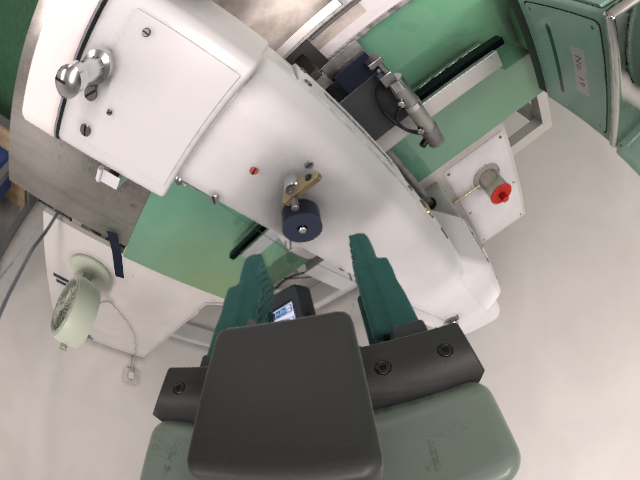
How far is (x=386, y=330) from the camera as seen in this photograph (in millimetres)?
85

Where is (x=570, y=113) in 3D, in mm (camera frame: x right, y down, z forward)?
(1101, -556, 687)

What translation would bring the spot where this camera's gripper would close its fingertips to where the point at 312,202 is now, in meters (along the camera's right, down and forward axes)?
(0.001, -0.039, 0.018)

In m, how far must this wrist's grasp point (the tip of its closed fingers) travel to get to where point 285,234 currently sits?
0.03

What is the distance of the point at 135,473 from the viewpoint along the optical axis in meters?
0.75

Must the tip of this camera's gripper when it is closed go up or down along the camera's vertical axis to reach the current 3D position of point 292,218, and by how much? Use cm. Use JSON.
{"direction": "up", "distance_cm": 2.8}

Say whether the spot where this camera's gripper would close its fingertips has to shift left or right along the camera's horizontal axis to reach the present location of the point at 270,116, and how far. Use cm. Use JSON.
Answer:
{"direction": "left", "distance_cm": 2.1}

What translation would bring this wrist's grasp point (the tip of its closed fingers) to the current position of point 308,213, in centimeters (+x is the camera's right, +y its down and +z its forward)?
(-0.1, -3.1, 0.7)

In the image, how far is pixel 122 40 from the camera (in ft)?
0.25

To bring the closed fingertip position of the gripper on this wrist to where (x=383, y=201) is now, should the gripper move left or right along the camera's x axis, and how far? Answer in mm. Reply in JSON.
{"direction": "right", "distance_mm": 55}

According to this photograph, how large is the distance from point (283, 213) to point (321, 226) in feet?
0.09

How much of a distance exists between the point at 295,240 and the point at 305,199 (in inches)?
1.14

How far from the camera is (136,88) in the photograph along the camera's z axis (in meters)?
0.10

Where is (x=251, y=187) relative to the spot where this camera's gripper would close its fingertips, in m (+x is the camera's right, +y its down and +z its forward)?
(-0.038, -0.049, 0.008)

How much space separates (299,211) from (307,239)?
2.4 centimetres

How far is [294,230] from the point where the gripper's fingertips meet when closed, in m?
0.03

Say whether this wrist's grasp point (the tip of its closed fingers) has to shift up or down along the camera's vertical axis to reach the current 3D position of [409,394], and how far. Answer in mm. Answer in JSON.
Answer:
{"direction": "down", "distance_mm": 23}

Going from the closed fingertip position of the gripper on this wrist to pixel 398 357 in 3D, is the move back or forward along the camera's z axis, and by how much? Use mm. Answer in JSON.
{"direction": "back", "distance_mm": 94}

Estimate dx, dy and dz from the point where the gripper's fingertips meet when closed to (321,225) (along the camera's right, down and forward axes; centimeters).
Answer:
(0.7, -2.4, 1.6)

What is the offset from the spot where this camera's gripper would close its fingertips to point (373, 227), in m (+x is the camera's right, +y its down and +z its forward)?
(0.050, -0.024, 0.053)
